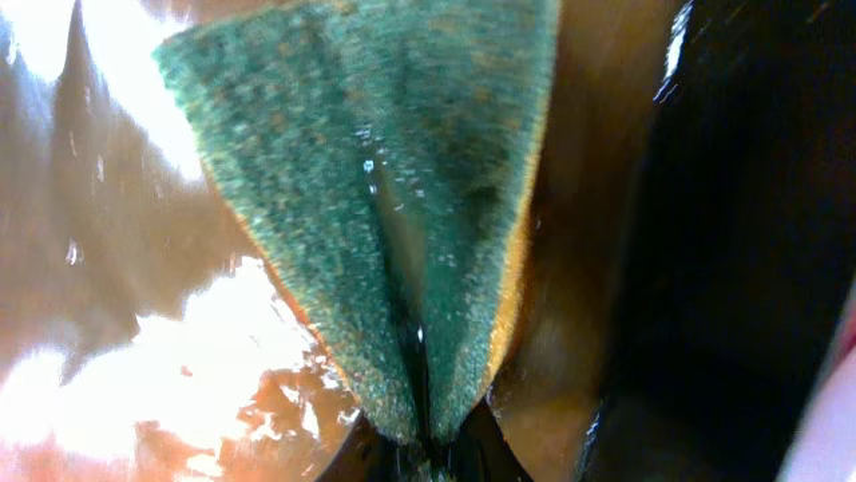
Query: Say whether the folded green sponge seen at [389, 201] is less than 7 cm from the pincer tips. Reply YES or NO.
Result: YES
